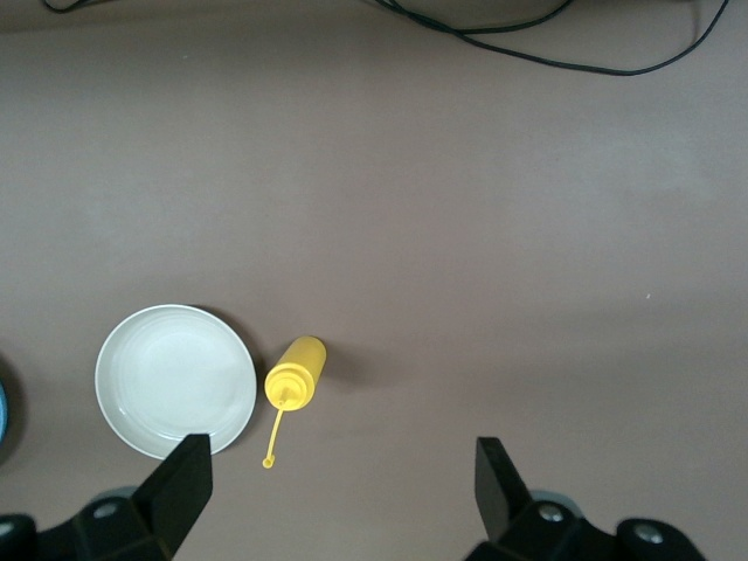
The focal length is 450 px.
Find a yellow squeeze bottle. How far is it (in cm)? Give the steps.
Location: (292, 380)
Edges: (264, 387), (301, 408)
Apparent size = √((301 − 264)² + (408 − 387)²) = 43 px
True size ≈ 4.0 cm
Distance from the camera = focal length × true size ÷ apparent size = 450 × 4.0 ÷ 43 = 41.9 cm
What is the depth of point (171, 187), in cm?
55.6
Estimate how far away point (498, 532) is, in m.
0.118
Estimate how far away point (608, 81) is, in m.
0.547
